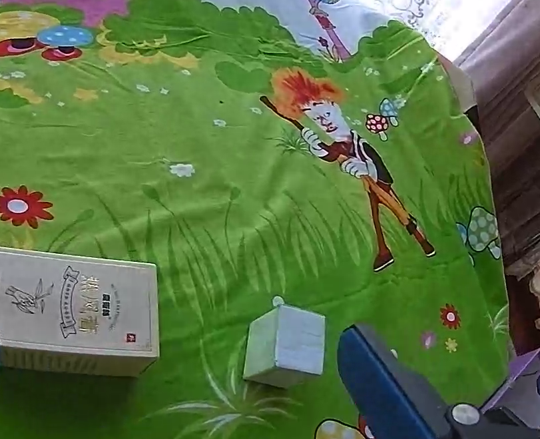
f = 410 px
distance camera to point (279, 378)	24.2 cm.
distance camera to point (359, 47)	54.4 cm.
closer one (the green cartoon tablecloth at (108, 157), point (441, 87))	The green cartoon tablecloth at (108, 157).
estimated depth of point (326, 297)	32.2 cm.
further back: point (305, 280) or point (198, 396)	Point (305, 280).
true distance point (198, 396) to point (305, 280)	12.8 cm.
